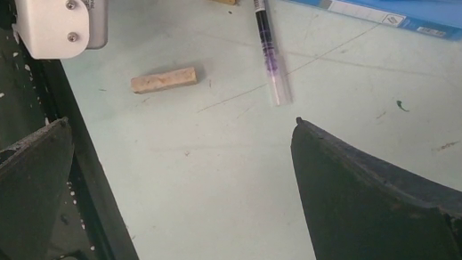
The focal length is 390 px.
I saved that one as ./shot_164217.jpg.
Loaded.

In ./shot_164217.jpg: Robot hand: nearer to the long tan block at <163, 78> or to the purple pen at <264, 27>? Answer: long tan block
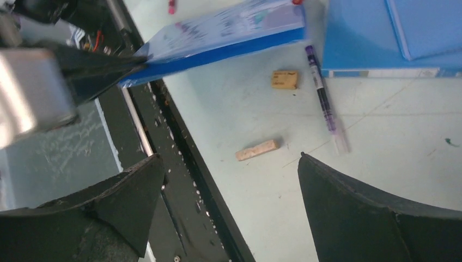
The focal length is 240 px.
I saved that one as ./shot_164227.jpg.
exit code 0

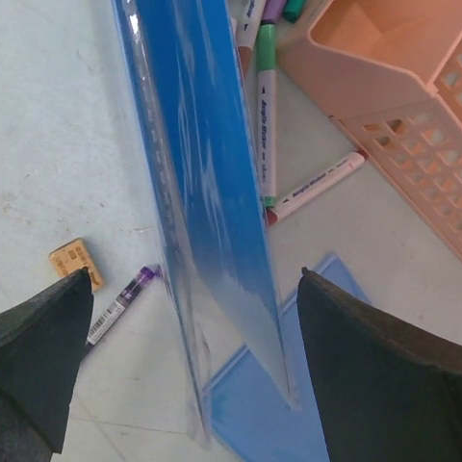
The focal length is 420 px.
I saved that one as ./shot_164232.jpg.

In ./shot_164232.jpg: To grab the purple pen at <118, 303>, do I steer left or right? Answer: left
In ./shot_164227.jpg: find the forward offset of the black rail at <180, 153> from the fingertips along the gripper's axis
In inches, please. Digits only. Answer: 4.8
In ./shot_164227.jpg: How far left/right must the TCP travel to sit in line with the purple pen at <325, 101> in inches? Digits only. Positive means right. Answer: 4.4
